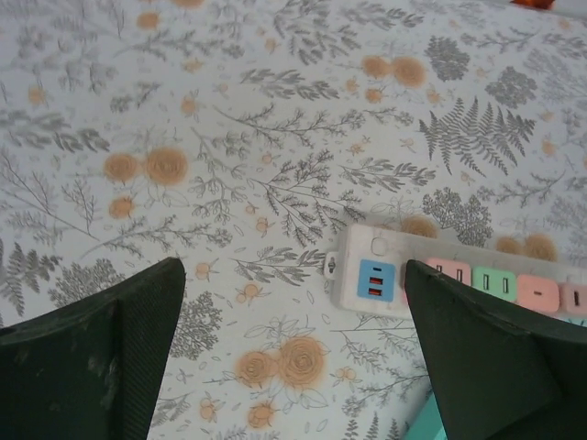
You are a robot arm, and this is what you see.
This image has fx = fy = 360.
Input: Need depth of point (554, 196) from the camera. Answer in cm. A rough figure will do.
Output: Point (554, 196) sits about 42 cm away.
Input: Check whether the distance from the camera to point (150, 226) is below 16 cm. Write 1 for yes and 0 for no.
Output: 0
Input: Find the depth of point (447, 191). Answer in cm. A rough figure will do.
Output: I'd say 39 cm.
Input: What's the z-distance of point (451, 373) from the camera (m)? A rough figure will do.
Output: 0.10 m or so.
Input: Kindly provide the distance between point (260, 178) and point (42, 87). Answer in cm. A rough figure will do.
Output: 22 cm or so.
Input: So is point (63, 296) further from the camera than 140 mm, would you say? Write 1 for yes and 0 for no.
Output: 1
